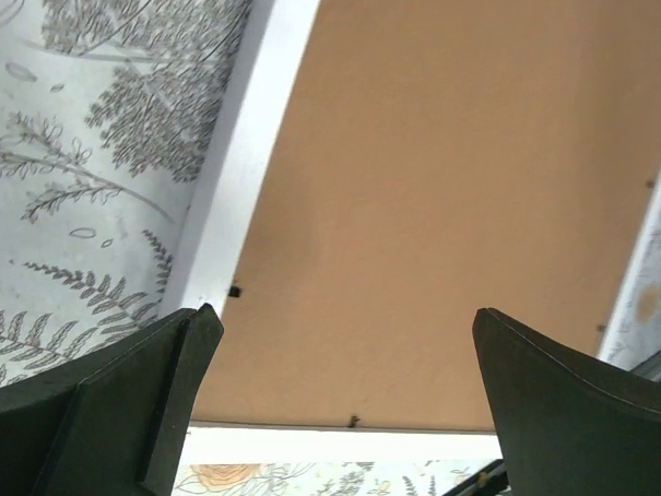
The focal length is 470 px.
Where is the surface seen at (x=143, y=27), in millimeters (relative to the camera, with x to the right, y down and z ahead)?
(-71, -84, 182)

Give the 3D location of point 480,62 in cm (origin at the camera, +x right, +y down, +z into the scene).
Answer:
(7.8, -9.7, 24.3)

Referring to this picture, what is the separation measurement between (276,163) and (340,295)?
70mm

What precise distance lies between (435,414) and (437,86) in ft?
0.613

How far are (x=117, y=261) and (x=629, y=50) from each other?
0.344m

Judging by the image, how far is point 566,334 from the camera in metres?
0.334

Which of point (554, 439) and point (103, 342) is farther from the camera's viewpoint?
point (103, 342)

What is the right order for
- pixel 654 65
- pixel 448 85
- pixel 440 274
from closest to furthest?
pixel 448 85, pixel 440 274, pixel 654 65

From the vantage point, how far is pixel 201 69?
7.68 inches

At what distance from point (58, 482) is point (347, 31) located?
18.9 centimetres

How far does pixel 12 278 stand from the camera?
0.577 feet

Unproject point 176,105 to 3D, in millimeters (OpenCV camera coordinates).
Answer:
(-62, -58, 193)

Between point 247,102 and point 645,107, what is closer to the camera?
point 247,102

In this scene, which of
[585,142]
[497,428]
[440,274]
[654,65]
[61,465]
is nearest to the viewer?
[61,465]

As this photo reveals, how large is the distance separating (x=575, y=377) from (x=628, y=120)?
313 mm

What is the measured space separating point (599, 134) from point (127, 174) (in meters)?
0.291

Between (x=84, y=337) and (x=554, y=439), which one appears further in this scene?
(x=84, y=337)

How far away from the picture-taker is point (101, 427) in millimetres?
86

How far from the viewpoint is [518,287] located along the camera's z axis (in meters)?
0.294

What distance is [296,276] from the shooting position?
21.3 cm

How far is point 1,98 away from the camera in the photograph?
0.165 meters

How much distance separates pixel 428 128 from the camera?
0.767ft

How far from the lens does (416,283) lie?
0.249 m
